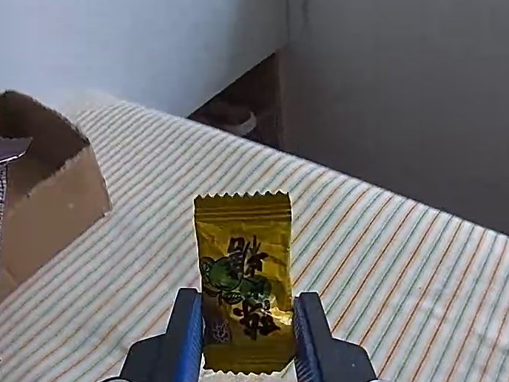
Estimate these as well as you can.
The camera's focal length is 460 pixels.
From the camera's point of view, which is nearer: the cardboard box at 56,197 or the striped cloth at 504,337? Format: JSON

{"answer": "striped cloth"}

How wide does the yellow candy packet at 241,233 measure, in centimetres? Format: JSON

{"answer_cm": 2.3}

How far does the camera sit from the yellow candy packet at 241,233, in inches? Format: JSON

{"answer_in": 4.8}

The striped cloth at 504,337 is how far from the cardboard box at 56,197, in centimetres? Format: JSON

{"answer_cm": 30.7}

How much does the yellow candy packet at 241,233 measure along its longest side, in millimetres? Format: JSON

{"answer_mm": 47}

